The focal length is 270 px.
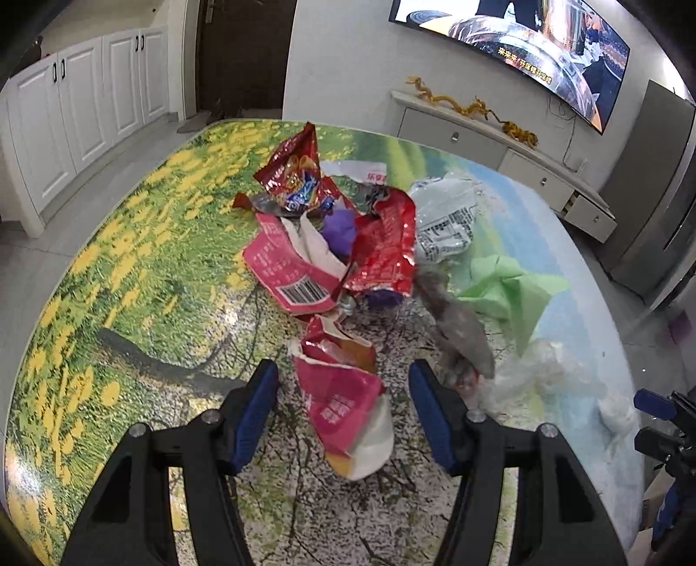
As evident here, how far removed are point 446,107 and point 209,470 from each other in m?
1.587

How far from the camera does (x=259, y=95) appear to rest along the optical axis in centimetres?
163.7

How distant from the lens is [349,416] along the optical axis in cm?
9.5

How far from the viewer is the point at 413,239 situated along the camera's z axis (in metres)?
0.114

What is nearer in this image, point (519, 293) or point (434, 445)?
point (434, 445)

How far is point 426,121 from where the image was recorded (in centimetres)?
103.9

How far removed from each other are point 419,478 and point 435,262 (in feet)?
0.440

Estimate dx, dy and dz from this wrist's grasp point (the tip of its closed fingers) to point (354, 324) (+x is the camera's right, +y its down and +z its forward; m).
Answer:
(0.006, -0.017, 0.023)

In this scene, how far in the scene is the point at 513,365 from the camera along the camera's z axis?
0.426ft

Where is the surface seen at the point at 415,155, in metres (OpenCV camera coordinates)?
(0.100, -0.193, 0.332)

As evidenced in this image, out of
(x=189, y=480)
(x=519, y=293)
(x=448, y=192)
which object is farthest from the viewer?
(x=448, y=192)

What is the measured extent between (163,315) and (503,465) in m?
0.176

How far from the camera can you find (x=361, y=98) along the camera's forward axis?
121.7 centimetres

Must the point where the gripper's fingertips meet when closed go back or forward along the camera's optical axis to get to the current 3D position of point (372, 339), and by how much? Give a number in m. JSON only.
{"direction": "forward", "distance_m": 0.019}

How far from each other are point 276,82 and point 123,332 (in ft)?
7.268

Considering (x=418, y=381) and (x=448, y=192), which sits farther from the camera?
(x=448, y=192)

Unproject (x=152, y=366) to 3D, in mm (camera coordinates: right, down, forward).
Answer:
(-105, 40, 114)

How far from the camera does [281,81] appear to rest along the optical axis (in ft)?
5.046

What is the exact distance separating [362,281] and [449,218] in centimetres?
12.0

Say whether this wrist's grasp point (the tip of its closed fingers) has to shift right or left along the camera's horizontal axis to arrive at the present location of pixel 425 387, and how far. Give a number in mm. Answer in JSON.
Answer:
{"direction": "right", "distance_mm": 31}

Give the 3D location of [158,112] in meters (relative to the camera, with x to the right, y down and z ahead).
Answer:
(-1.523, -1.475, 1.404)

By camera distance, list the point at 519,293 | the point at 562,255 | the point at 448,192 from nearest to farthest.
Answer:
the point at 519,293 → the point at 448,192 → the point at 562,255

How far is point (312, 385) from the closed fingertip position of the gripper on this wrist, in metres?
0.028

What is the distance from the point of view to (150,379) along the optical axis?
0.360 ft

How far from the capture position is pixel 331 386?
0.335 feet

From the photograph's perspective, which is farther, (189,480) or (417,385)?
(417,385)

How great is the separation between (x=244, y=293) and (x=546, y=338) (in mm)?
231
